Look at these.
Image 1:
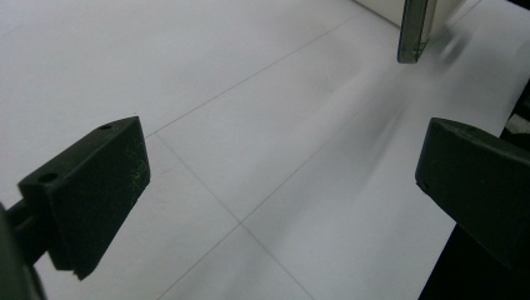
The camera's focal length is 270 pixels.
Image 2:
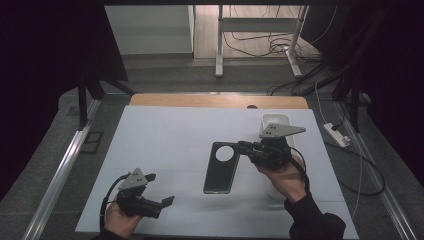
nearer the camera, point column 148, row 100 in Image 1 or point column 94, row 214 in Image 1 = point column 94, row 214 in Image 1
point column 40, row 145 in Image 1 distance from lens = 0.18 m
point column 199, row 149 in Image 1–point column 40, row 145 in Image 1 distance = 0.10 m
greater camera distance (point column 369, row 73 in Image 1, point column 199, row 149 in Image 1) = point column 369, row 73 in Image 1
